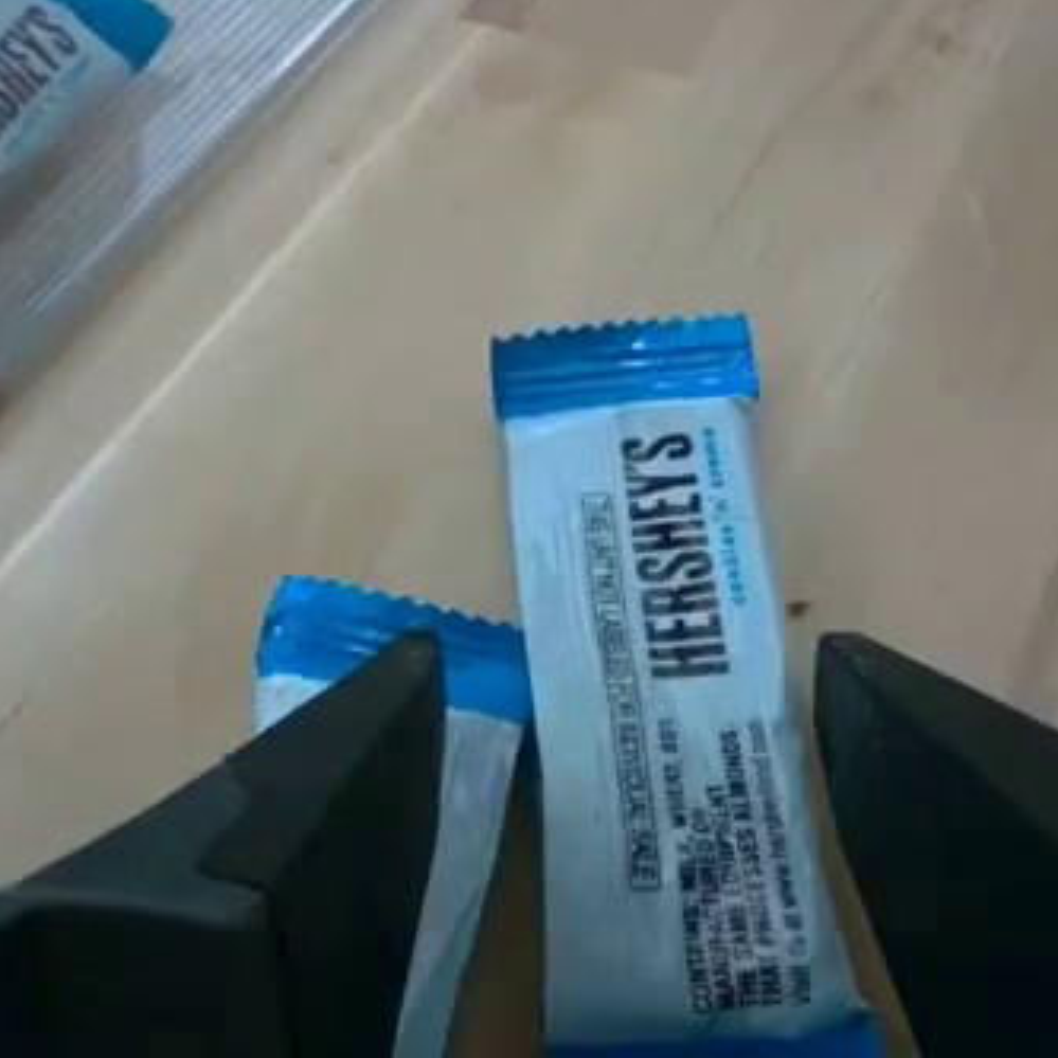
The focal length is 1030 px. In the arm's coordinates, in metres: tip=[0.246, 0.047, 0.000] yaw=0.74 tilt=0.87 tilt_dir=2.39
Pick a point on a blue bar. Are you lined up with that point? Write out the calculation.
Blue bar: at (656, 678)
Going straight down, the gripper lands at: (635, 676)
Gap right in the image ≈ 0.001 m
Gap up in the image ≈ 0.000 m
Image right, in the arm's axes = (cos(yaw), sin(yaw)) = (cos(0.74), sin(0.74)) = (0.738, 0.674)
Image up, in the arm's axes = (-sin(yaw), cos(yaw)) = (-0.674, 0.738)
Move = gap right · image right + gap up · image up = 0.001 · (0.738, 0.674) + 0.000 · (-0.674, 0.738) = (0.001, 0.001) m
New position = tip + move = (0.246, 0.047) + (0.001, 0.001) = (0.247, 0.048) m
Length of the move = √(0.001² + 0.001²) = 0.001 m
Lined up (within 0.02 m)? 0.001 < 0.02, so yes
